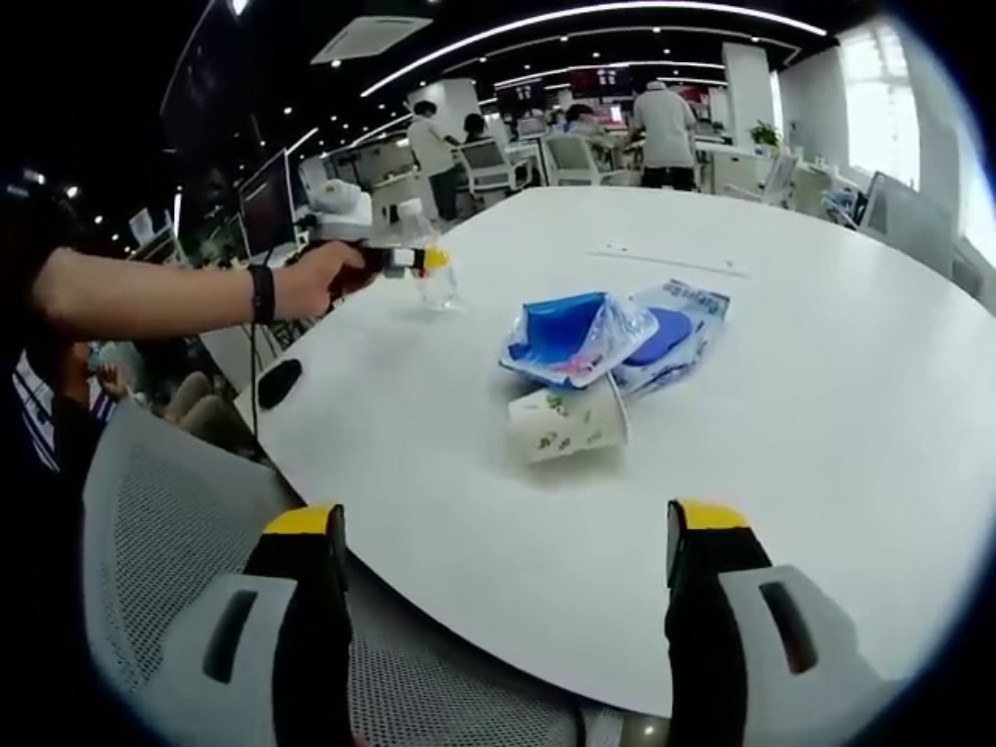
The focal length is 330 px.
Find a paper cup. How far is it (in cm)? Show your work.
Pixel: (567, 419)
Edges: (511, 431), (624, 408)
Size in the image = sqrt((624 - 511)^2 + (431 - 408)^2) = 115 px
Real size: about 8.3 cm
Distance = focal length * real size / size in the image = 330 * 8.3 / 115 = 23.8 cm
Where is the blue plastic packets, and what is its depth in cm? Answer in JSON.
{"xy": [615, 335], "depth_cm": 22.3}
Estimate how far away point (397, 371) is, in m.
0.404
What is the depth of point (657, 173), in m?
2.021
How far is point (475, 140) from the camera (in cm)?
246.3
